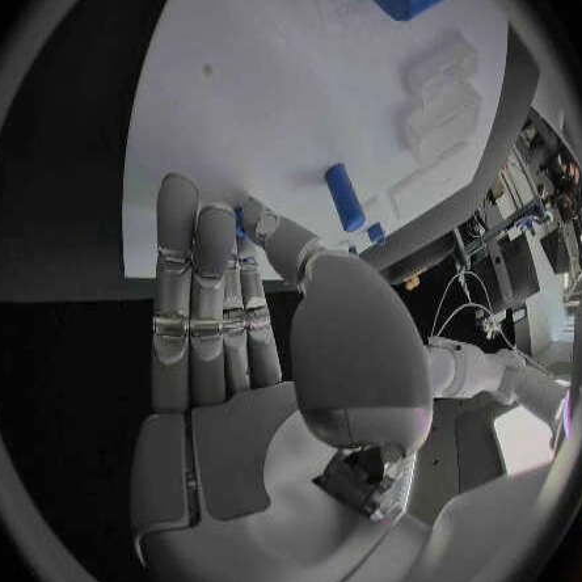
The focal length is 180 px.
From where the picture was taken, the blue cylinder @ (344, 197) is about 105 millimetres away.
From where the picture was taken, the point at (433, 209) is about 272 millimetres away.
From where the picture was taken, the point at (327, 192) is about 140 millimetres away.
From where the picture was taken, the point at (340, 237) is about 256 millimetres away.
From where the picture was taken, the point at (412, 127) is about 90 millimetres away.
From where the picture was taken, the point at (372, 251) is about 397 millimetres away.
